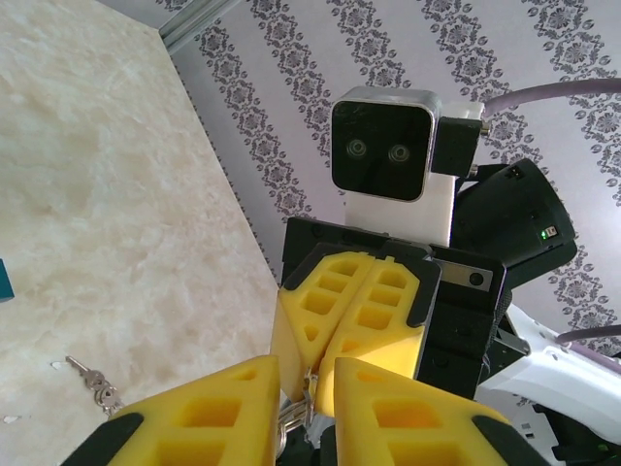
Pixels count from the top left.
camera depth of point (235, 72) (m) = 0.769
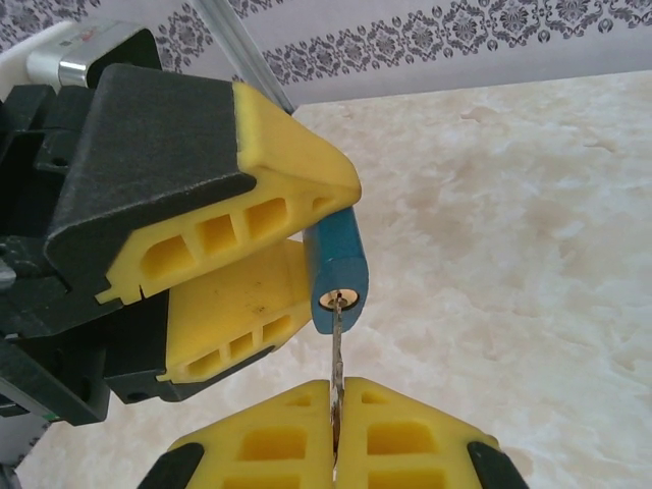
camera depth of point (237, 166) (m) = 0.078
